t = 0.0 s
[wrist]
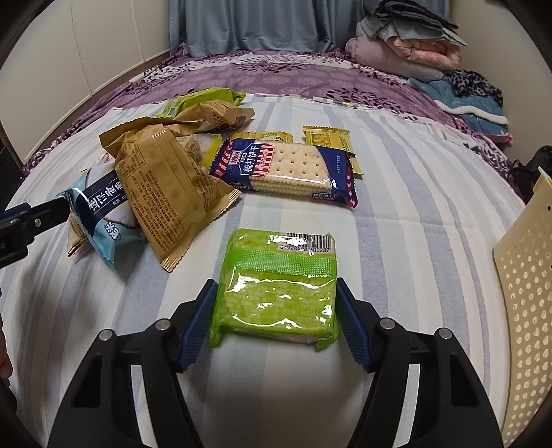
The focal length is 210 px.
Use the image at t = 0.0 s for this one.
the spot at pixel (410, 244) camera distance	140 millimetres
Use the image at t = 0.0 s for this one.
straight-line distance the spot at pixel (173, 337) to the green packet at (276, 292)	53 millimetres
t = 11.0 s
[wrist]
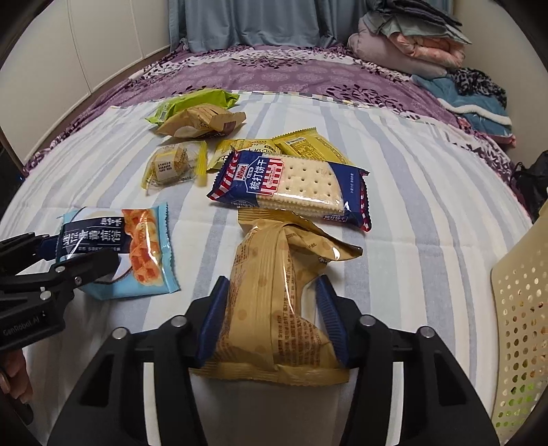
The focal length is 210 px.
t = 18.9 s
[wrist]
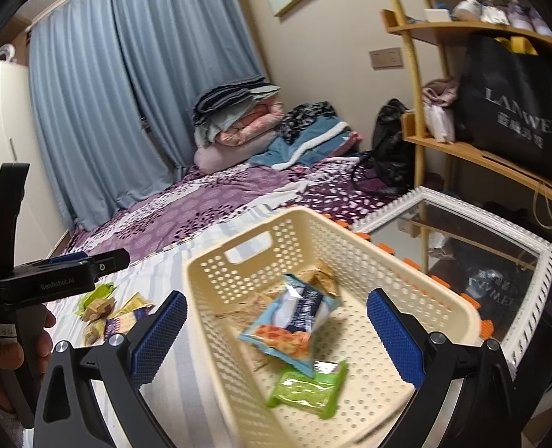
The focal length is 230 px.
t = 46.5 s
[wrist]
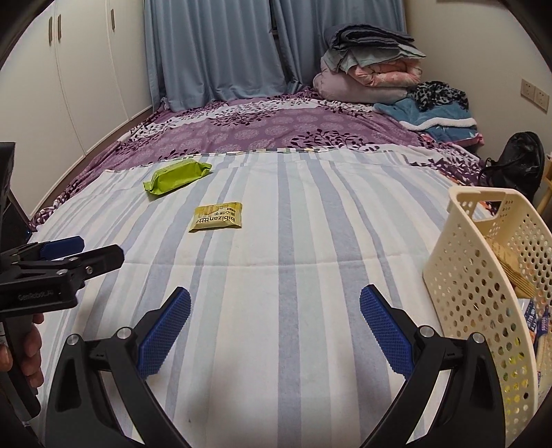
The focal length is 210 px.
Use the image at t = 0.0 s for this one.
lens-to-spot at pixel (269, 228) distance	150 millimetres
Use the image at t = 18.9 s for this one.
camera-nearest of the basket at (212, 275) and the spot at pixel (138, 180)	the basket at (212, 275)
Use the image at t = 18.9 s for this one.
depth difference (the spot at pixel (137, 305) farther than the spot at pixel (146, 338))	313 millimetres
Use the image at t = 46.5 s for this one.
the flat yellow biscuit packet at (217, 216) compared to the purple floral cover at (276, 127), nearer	the flat yellow biscuit packet
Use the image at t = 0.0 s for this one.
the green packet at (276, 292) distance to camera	101 millimetres
